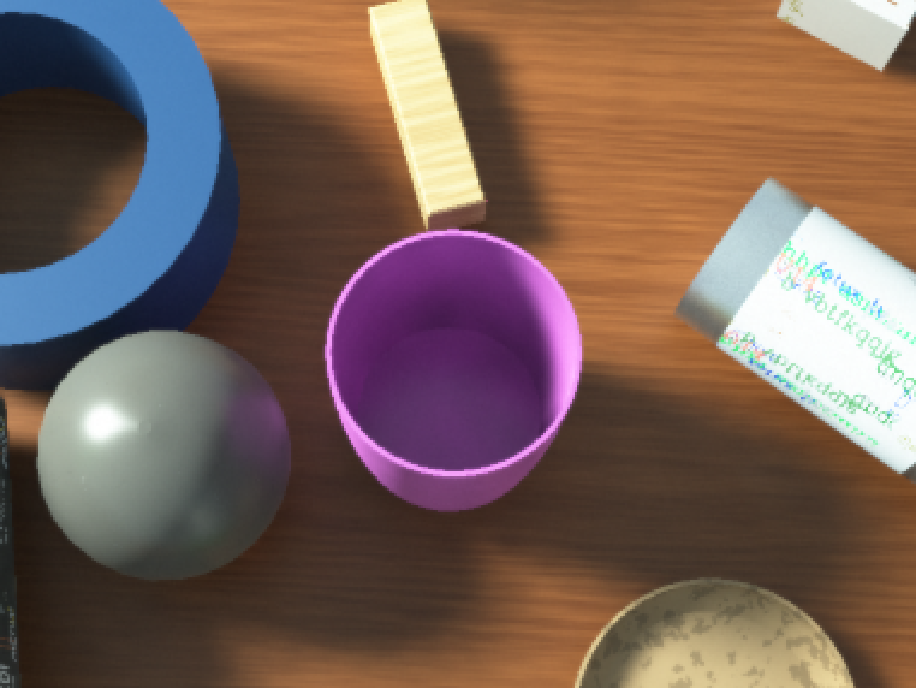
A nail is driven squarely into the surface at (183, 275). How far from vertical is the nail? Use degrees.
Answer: 90°
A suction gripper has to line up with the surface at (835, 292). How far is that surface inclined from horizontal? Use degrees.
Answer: 4°
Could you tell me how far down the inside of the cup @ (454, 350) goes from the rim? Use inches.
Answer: 2.7 inches
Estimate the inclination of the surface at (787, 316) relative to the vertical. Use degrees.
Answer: 55°
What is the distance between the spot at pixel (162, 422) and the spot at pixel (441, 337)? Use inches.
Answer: 4.0 inches
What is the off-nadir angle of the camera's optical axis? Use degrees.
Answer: 16°
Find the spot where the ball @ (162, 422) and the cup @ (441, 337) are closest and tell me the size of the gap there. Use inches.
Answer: 0.6 inches
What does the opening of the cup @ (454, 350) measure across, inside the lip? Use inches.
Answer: 2.4 inches
